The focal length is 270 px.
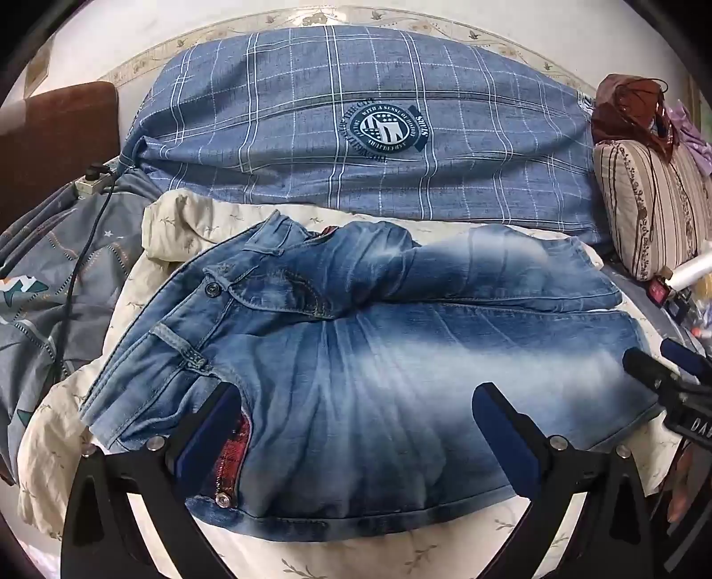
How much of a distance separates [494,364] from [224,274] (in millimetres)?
265

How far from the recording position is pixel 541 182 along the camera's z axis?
0.43m

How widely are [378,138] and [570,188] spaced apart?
44.7cm

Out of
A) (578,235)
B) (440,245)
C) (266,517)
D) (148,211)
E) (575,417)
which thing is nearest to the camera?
(266,517)

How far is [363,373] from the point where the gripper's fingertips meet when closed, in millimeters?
75

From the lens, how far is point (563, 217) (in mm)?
441

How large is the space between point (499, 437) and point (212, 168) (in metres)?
0.51

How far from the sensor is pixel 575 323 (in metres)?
0.25

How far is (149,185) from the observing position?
0.37 metres

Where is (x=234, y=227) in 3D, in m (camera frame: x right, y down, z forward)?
(-0.182, -0.119, 0.375)

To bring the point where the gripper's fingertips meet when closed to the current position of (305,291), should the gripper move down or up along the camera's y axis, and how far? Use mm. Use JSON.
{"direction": "up", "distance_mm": 48}

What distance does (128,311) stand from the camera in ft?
0.77

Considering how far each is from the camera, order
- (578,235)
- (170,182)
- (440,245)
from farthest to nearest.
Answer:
(578,235), (170,182), (440,245)

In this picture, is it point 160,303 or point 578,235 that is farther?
point 578,235

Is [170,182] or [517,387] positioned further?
[170,182]

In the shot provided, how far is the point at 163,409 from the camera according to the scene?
134 millimetres

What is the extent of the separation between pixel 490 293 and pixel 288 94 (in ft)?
1.55

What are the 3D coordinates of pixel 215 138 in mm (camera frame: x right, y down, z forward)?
(-251, -301, 378)

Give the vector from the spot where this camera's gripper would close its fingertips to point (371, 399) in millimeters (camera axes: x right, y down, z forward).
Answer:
(12, 31, 55)

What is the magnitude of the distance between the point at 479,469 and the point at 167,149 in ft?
1.98

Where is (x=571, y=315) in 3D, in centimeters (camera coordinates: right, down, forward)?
(26.2, 1.2, 25.5)

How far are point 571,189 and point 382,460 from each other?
655 millimetres

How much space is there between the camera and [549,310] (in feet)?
0.86

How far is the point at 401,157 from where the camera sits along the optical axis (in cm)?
41.0

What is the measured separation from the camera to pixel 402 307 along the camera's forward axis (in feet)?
0.85

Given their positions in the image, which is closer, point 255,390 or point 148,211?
point 255,390

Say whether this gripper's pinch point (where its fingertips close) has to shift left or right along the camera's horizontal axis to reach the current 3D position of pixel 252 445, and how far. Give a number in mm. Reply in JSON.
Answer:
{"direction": "left", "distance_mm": 61}
